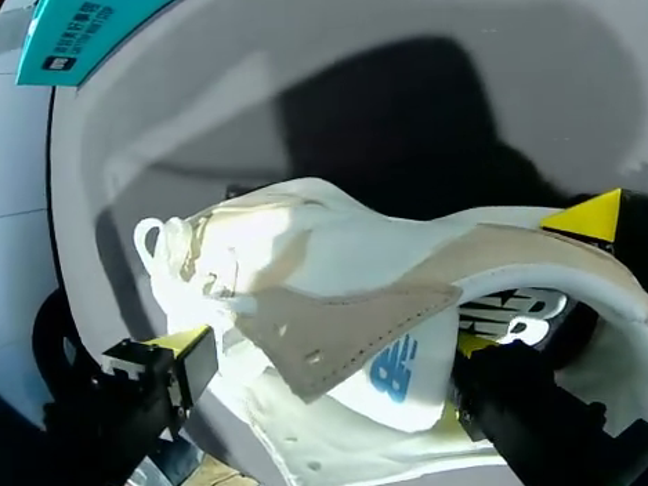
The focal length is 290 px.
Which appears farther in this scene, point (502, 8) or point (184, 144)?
point (184, 144)

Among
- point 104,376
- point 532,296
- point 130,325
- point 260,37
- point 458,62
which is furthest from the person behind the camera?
point 130,325

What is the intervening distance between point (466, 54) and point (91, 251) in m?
0.539

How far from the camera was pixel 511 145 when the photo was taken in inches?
4.80

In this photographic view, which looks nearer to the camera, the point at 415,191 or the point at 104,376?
the point at 104,376

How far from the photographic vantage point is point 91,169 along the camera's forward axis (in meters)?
0.324

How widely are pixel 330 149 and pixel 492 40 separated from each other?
11.6 cm

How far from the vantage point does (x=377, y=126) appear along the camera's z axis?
0.495 feet

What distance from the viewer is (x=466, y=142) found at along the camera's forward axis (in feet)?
0.435

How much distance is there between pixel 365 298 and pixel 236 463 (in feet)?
1.326

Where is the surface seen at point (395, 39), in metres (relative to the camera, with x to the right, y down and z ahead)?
(0.040, -0.115, 0.133)

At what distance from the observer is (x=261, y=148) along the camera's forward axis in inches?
7.32

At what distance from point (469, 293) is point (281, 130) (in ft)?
0.498

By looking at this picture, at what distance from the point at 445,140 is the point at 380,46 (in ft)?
0.220

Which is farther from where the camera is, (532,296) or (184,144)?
(184,144)

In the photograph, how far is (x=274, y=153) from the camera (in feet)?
0.599

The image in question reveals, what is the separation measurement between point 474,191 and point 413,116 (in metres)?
0.051

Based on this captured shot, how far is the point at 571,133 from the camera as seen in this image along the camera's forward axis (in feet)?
0.342

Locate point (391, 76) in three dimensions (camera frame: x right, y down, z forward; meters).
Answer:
(0.037, -0.092, 0.141)

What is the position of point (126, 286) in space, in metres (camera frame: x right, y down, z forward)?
(-0.262, 0.062, 0.322)

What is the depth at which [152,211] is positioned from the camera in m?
0.257

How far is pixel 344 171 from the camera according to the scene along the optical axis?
165 mm

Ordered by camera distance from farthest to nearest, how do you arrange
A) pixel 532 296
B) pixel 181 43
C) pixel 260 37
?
pixel 181 43 → pixel 260 37 → pixel 532 296
